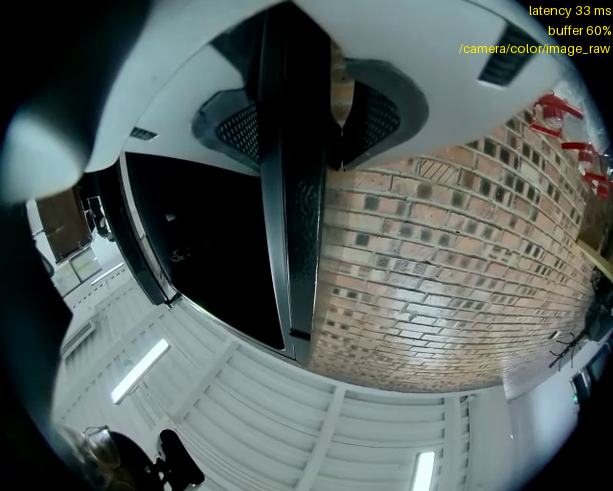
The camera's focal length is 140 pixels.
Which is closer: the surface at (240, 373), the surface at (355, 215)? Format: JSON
{"estimate": "surface at (355, 215)"}

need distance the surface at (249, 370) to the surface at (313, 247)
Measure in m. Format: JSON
{"estimate_m": 2.169}

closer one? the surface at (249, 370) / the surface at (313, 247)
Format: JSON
{"estimate": "surface at (313, 247)"}

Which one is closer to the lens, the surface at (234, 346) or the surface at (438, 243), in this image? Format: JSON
{"estimate": "surface at (438, 243)"}

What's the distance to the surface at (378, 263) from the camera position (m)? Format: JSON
{"estimate_m": 0.453}

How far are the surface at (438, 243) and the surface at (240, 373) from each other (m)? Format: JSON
{"estimate_m": 2.267}

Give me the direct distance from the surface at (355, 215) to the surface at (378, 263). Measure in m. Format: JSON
{"estimate_m": 0.181}

